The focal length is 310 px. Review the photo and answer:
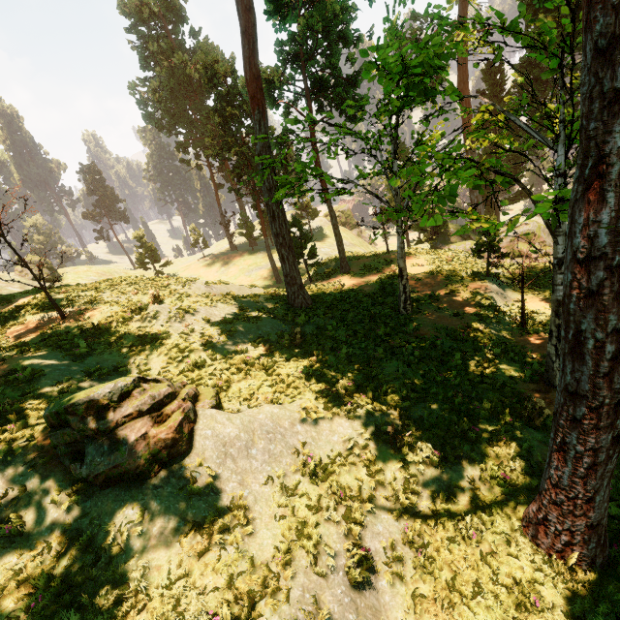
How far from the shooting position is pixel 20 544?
19.4 feet

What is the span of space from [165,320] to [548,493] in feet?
43.1

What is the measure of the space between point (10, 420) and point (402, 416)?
33.7 ft

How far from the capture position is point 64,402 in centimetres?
625

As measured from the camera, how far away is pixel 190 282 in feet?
60.1

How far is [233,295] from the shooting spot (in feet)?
60.1

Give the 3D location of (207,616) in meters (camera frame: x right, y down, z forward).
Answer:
(-1.63, 4.88, 4.94)

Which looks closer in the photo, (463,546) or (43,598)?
(43,598)

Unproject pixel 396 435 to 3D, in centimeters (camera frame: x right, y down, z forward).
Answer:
(240, 348, 859)

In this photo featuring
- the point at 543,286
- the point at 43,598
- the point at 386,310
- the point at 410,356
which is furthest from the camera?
the point at 543,286

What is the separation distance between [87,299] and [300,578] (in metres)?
15.1

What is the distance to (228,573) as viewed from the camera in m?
5.49

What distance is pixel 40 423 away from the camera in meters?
7.82

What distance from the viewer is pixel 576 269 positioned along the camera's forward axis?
389cm

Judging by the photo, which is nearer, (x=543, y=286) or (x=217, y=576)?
(x=217, y=576)

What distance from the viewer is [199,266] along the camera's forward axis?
51188 millimetres

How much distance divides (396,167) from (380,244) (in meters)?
64.7

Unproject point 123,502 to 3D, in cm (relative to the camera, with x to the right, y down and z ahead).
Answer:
(-378, 390, 629)

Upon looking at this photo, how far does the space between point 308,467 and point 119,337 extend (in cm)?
883

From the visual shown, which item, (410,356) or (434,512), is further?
(410,356)

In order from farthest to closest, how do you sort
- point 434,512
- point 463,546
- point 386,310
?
point 386,310 → point 434,512 → point 463,546

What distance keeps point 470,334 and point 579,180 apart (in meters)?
10.6

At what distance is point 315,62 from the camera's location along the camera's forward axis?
2155 cm
